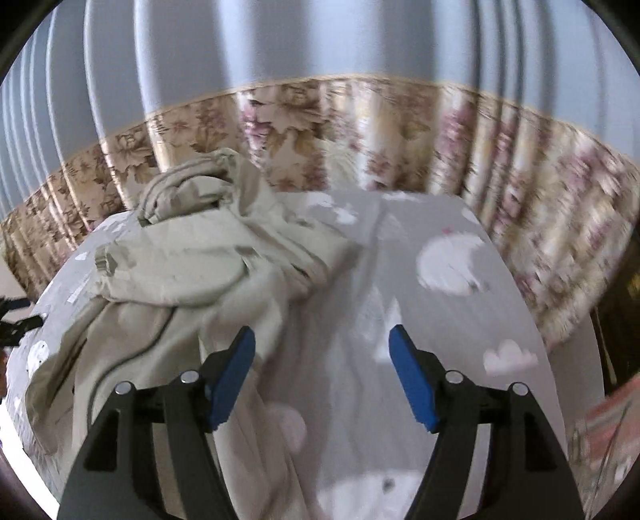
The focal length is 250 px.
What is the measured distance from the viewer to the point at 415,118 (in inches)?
18.65

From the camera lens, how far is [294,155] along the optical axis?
53.8cm

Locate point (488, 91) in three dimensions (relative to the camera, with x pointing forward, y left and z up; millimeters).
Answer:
(313, -337, 344)

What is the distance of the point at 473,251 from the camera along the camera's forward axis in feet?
1.11

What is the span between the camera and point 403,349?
96mm

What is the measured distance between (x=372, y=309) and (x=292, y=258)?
0.11m

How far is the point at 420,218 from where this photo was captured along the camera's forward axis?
0.41 meters

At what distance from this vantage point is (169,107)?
403 millimetres

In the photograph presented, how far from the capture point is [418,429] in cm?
17.1

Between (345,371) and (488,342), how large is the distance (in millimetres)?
170

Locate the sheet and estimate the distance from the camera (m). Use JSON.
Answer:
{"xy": [440, 320], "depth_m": 0.257}

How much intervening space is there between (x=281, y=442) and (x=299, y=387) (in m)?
0.06

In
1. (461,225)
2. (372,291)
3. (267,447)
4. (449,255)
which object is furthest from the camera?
(461,225)

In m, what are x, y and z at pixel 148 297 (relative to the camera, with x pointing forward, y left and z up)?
(0.251, 0.215, -0.043)

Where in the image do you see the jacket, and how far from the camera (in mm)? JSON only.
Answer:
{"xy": [188, 264], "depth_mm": 281}

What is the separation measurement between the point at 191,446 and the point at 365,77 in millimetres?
517

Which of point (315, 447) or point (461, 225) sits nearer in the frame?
point (315, 447)

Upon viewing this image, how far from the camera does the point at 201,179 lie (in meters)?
0.38

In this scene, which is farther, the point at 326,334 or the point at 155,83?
the point at 155,83
